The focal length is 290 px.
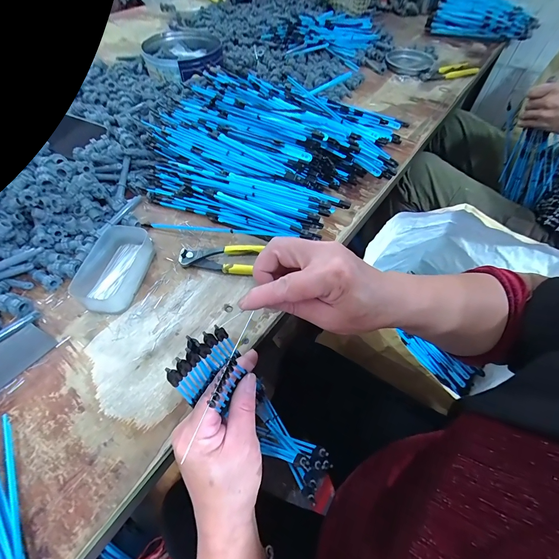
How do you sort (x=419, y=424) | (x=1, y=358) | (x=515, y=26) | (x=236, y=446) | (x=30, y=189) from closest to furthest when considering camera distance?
(x=236, y=446), (x=1, y=358), (x=30, y=189), (x=419, y=424), (x=515, y=26)

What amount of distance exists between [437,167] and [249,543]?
785 mm

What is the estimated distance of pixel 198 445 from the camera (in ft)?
0.67

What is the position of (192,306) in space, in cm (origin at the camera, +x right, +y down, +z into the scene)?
(-11.3, 3.6, 37.6)

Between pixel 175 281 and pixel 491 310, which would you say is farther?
pixel 175 281

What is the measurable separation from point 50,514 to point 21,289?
27.1 centimetres

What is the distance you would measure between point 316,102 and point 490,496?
577mm

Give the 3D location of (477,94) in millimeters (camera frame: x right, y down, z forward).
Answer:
(719, -672, 1048)

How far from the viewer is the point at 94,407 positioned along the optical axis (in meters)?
0.30

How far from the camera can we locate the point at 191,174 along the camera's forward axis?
1.518 ft

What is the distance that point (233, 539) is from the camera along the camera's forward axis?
19.9 cm

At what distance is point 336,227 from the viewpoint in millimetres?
460

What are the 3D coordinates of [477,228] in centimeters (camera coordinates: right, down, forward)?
(40.8, -10.6, 59.6)

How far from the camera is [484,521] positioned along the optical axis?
158 mm

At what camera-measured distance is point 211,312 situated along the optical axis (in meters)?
0.37

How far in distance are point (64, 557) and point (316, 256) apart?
0.32 m

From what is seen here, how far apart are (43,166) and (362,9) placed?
1457mm

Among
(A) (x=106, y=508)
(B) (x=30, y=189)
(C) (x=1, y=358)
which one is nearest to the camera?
(A) (x=106, y=508)

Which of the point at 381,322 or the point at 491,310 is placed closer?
the point at 381,322

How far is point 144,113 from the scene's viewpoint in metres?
0.57

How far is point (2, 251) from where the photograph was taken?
0.39 m

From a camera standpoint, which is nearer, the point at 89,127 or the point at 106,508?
the point at 106,508

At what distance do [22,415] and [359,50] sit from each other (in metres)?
1.20
